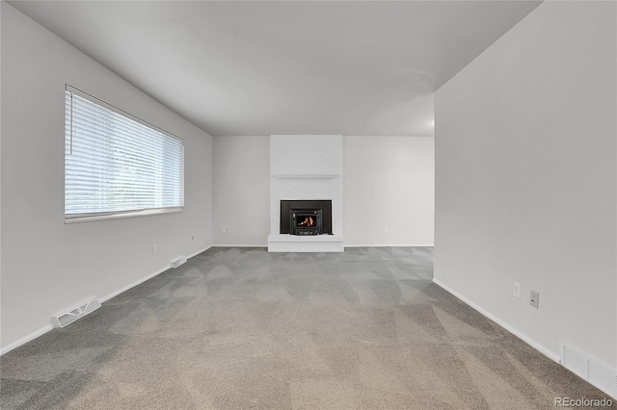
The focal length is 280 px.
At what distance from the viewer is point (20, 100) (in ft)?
6.79

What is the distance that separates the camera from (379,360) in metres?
1.83

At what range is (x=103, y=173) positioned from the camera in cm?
293

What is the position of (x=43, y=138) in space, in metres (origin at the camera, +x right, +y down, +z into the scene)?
(-2.15, -0.54, 2.25)

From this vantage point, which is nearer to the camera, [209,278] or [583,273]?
[583,273]

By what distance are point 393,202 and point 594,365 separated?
4.85 meters

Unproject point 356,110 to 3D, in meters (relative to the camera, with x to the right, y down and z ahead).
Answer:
(0.76, -1.51, 4.39)

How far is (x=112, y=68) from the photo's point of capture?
9.65ft

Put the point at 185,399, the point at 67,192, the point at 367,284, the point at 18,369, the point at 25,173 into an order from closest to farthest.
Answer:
the point at 185,399, the point at 18,369, the point at 25,173, the point at 67,192, the point at 367,284

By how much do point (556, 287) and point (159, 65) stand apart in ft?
12.7

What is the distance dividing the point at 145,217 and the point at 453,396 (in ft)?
12.4

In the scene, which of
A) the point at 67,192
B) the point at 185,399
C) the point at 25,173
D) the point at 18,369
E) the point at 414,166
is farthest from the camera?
the point at 414,166

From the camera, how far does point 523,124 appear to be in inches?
83.5

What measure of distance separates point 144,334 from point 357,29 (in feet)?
9.78

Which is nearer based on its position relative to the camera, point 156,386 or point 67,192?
point 156,386

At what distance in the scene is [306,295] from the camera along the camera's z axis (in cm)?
308

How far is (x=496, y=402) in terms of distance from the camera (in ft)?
4.73

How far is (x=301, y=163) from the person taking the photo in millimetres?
6027

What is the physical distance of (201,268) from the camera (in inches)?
169

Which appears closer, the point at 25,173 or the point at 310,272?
the point at 25,173

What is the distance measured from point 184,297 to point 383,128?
182 inches

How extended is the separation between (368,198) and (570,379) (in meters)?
4.82

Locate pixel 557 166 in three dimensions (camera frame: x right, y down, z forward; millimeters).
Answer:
(1654, -253, 1833)
